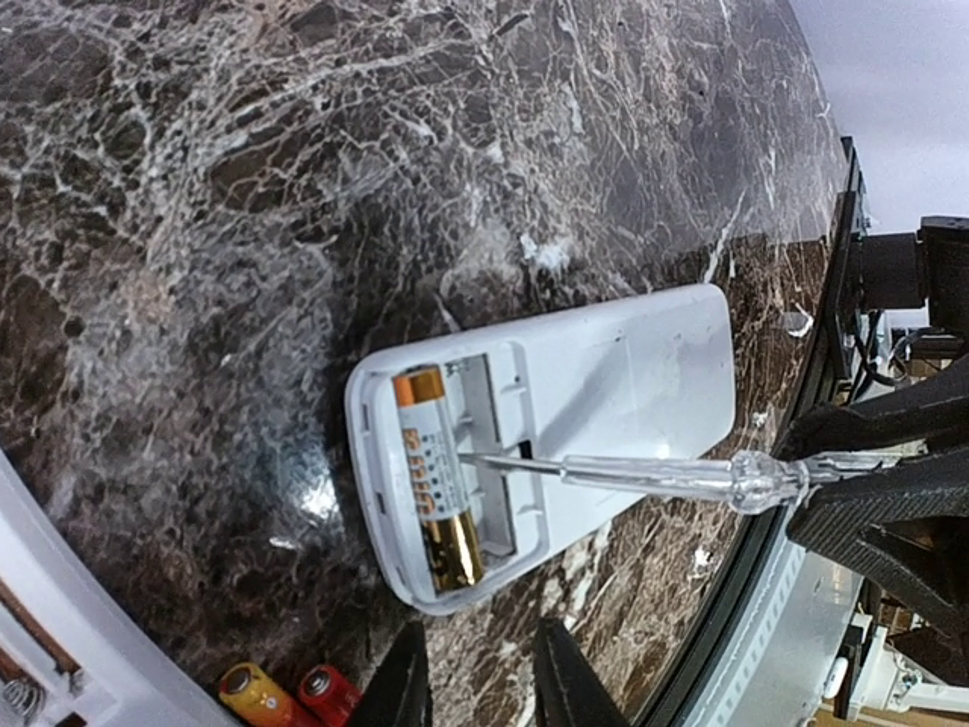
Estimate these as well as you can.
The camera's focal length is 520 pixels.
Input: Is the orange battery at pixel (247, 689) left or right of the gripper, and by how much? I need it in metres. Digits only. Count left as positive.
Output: 0.044
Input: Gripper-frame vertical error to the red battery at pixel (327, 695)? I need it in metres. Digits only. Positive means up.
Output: -0.009
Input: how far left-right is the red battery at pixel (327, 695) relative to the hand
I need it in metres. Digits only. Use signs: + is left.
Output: 0.031
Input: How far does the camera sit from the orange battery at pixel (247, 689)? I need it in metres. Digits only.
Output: 0.077
